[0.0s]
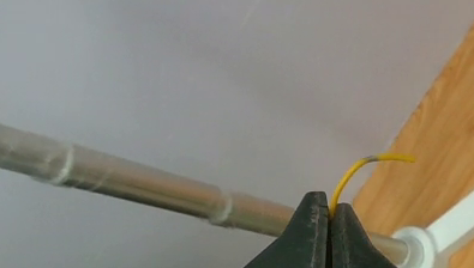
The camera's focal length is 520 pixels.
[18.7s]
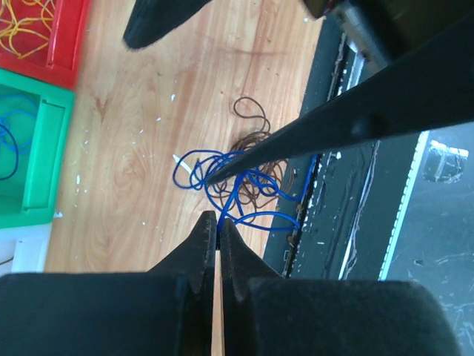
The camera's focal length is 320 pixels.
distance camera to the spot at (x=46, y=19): 269 millimeters
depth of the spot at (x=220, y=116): 337 millimeters
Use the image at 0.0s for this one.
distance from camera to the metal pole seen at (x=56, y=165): 272 millimeters
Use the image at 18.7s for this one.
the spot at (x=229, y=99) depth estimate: 337 millimeters
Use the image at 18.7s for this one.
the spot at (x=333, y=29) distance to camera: 359 millimeters
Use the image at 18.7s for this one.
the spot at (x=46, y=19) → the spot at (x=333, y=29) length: 288 millimeters
